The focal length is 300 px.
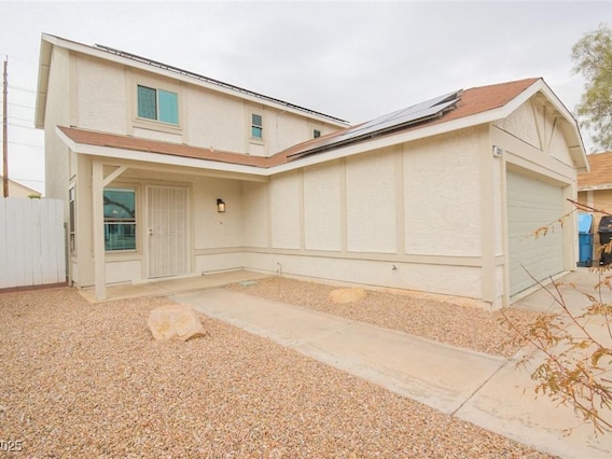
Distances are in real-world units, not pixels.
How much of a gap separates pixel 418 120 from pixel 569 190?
22.7 ft

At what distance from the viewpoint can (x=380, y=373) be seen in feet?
10.4

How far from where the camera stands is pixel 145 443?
6.91 ft

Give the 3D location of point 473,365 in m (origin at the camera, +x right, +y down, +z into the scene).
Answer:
(1.86, 1.52, 3.33)

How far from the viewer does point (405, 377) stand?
3086 mm

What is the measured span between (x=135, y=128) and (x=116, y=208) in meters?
2.34

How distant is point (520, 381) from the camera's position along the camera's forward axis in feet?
9.69

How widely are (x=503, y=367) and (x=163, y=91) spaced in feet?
33.8

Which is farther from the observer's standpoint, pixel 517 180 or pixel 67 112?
pixel 67 112

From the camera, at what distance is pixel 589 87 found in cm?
1734

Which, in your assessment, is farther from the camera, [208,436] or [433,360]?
[433,360]

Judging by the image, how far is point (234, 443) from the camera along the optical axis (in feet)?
6.92

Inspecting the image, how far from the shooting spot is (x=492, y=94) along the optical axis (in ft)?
19.1

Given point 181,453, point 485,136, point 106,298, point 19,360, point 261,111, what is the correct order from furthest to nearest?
point 261,111 → point 106,298 → point 485,136 → point 19,360 → point 181,453

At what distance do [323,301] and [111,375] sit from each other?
3859 mm

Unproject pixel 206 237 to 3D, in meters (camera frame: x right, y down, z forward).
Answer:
(-3.16, 0.26, 9.49)

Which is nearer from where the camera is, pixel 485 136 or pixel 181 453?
pixel 181 453

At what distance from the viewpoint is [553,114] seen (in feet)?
24.9

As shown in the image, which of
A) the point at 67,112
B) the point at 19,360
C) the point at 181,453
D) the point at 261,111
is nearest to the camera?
the point at 181,453

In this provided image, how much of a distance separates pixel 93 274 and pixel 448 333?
8.04 metres

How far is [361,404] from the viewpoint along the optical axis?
2565 mm

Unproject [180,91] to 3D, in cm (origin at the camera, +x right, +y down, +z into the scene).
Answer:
(-389, -429, 928)

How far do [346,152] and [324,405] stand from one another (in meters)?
5.50
